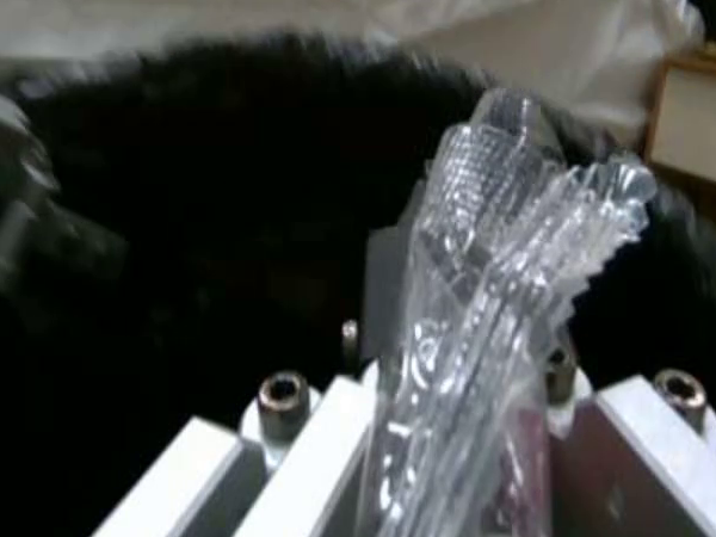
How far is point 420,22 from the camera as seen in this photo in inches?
27.80

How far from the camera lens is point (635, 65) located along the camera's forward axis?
1034 mm

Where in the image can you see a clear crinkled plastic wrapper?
[499,279]

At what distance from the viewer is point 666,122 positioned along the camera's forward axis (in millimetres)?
1063

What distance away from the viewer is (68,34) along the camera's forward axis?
1.757 ft

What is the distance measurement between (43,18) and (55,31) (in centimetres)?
1.2

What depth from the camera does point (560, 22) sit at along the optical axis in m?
0.908

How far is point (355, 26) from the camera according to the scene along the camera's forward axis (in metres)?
0.671

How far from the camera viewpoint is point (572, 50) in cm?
93.8

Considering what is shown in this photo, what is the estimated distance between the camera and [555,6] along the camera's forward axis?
896 mm

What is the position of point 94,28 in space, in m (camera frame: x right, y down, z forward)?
(-0.239, -0.165, 0.545)

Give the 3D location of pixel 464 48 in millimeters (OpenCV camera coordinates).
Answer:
(149, -229, 793)
